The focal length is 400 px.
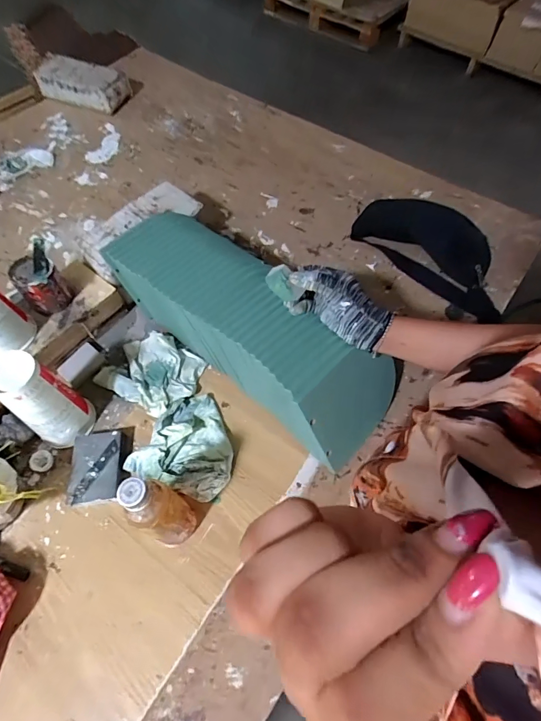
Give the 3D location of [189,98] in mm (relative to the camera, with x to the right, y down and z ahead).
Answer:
(-224, -721, 1084)

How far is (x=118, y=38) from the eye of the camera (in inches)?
69.58

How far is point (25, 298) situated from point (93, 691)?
546 millimetres

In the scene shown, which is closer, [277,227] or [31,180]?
[277,227]

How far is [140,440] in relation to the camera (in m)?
0.63

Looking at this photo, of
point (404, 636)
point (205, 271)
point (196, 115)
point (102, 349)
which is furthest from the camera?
point (196, 115)

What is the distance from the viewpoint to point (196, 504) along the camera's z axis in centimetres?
56.5

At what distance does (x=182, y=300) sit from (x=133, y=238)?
7.06 inches

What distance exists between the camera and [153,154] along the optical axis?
99.1 cm

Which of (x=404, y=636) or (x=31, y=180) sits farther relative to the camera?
(x=31, y=180)

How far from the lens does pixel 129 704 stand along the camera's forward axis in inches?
18.15

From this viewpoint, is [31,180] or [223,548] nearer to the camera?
[223,548]

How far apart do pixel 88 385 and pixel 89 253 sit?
0.775 ft

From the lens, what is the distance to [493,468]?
0.20 metres

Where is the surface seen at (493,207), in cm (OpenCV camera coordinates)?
(47.0, -32.3, 82.6)

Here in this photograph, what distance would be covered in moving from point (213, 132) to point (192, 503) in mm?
927

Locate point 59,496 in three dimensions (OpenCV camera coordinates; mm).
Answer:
(-309, 198, 592)

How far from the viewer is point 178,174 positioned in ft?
3.10

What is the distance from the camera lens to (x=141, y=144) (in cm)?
100.5

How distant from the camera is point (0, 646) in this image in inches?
19.55

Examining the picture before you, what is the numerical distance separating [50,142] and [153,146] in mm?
278

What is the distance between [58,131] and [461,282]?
1.07 m

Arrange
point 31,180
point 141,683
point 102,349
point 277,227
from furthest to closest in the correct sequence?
point 31,180 → point 277,227 → point 102,349 → point 141,683
